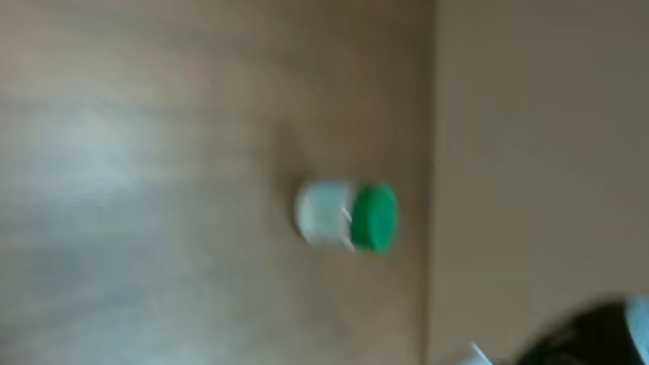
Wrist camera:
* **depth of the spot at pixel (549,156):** 0.874 m.
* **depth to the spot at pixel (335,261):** 0.650 m.
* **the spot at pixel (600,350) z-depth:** 0.244 m.
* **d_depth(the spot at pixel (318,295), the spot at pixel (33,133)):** 0.314 m.
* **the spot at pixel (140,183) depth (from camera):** 0.377 m.
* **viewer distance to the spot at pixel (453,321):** 0.951 m.
